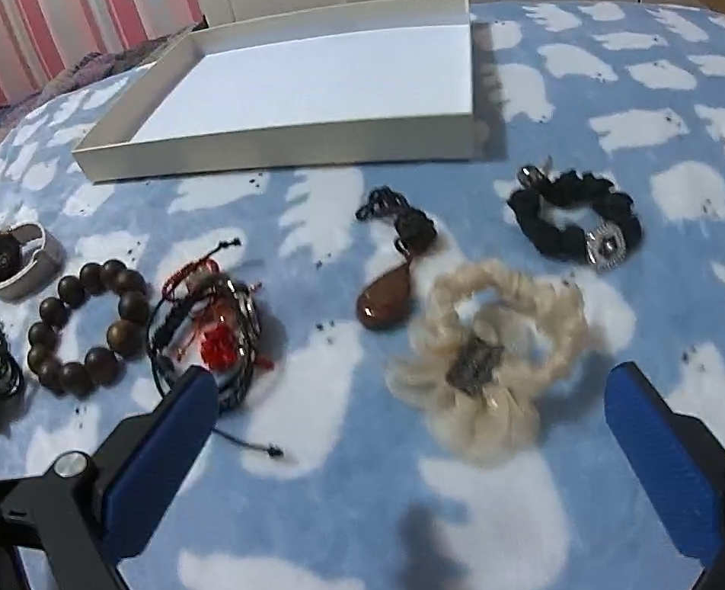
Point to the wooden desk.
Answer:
wooden desk not found
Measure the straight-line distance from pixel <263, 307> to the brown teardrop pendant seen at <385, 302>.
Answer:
6.4 centimetres
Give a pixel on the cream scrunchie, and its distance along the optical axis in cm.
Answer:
<487, 354>, 17.8 centimetres
